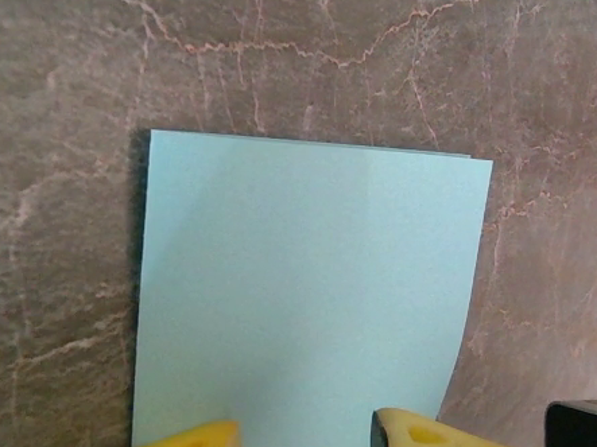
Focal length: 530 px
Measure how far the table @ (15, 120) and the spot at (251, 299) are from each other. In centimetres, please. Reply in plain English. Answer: Measured in 3D, the distance from the table @ (15, 120) to the spot at (251, 299) is 4.6 centimetres.
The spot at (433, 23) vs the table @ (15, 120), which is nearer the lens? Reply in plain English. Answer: Between the spot at (433, 23) and the table @ (15, 120), the lens is nearest to the table @ (15, 120).
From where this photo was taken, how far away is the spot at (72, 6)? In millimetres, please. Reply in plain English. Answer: From where the picture was taken, the spot at (72, 6) is about 62 millimetres away.
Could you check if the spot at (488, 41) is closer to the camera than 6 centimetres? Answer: no
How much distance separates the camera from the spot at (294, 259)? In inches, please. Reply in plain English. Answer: The camera is separated from the spot at (294, 259) by 3.8 inches.
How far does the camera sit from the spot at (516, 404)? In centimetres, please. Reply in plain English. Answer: From where the picture was taken, the spot at (516, 404) is about 21.5 centimetres away.
